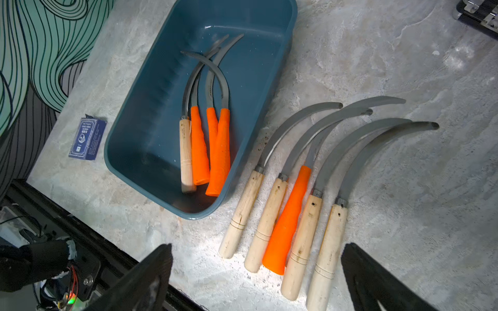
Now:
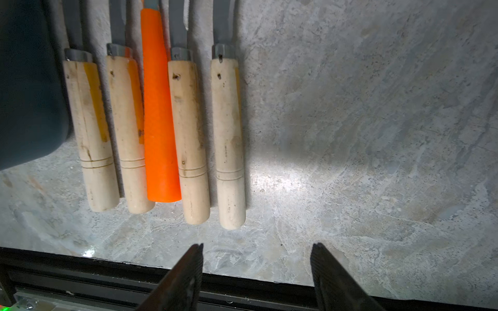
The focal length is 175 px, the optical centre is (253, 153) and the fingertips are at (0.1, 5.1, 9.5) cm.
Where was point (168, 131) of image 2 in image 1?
[293, 228]
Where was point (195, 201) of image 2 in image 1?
[297, 281]
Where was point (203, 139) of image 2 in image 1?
[312, 241]
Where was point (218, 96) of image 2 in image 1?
[335, 224]
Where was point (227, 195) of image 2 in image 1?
[322, 288]
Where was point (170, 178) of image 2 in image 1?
[281, 256]
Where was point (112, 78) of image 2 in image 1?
[277, 189]
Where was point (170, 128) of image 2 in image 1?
[294, 227]
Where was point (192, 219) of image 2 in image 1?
[290, 294]
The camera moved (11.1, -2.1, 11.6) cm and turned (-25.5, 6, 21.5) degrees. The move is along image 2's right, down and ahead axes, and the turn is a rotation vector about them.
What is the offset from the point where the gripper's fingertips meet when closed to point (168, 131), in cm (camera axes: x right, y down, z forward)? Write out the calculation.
In image 1: (293, 228)
Lens distortion: small
Corrected for the turn = (293, 228) rotated by (25.5, -6, -21.5) degrees = (281, 132)
Disparity in x = 281 - 168 = 113 px
Pixels from centre = 281 - 253 = 28 px
Depth = (focal length * move right - pixels from centre * move ahead) / disparity = (175 * 11.1 - 28 * 11.6) / 113 = (1942.5 - 324.8) / 113 = 1617.7 / 113 = 14.3 cm
Right of the camera = (x - centre x) * depth / focal length = (168 - 253) * 14.3 / 175 = -6.9 cm
Down from the camera = (y - centre y) * depth / focal length = (131 - 153) * 14.3 / 175 = -1.8 cm
From the fingertips = (right, down, depth) - fingertips = (-6.9, -1.8, 14.3) - (0.1, 5.1, 9.5) = (-7.0, -6.9, 4.8) cm
Is that point where the fingertips would close? no
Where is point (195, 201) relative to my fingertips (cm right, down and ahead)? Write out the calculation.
In image 1: (297, 281)
Lens distortion: small
Corrected for the turn = (297, 281) rotated by (25.5, -6, -21.5) degrees = (295, 170)
Disparity in x = 295 - 195 = 100 px
Pixels from centre = 295 - 253 = 42 px
Depth = (focal length * move right - pixels from centre * move ahead) / disparity = (175 * 11.1 - 42 * 11.6) / 100 = (1942.5 - 487.2) / 100 = 1455.3 / 100 = 14.6 cm
Right of the camera ~ -4.8 cm
Down from the camera ~ 3.7 cm
From the fingertips = (right, down, depth) - fingertips = (-4.8, 3.7, 14.6) - (0.1, 5.1, 9.5) = (-4.9, -1.4, 5.1) cm
Is that point where the fingertips would close? no
